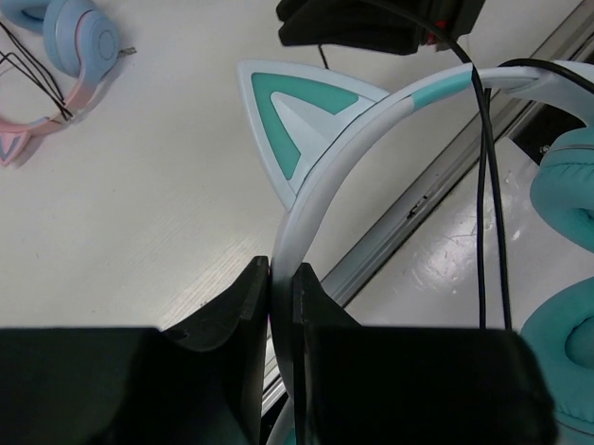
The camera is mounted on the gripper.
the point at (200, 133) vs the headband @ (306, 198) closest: the headband @ (306, 198)
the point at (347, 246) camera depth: 0.46m
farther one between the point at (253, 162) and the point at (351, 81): the point at (253, 162)
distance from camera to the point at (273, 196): 0.46m
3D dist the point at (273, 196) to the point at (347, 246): 0.11m
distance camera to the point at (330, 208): 0.46m
